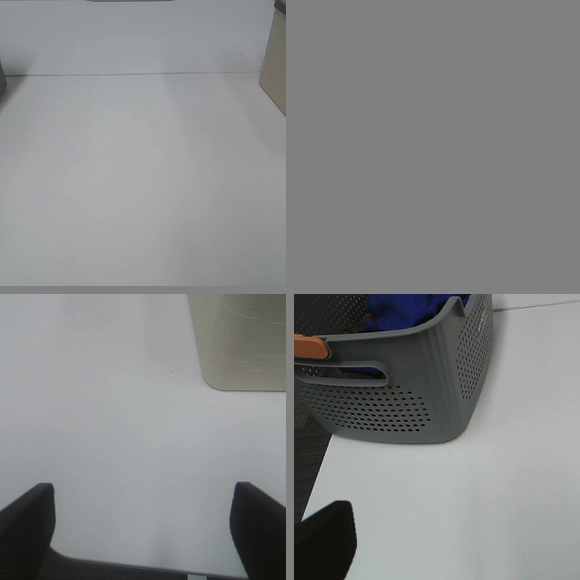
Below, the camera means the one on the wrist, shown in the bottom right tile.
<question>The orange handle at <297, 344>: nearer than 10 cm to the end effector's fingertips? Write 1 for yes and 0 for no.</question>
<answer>0</answer>
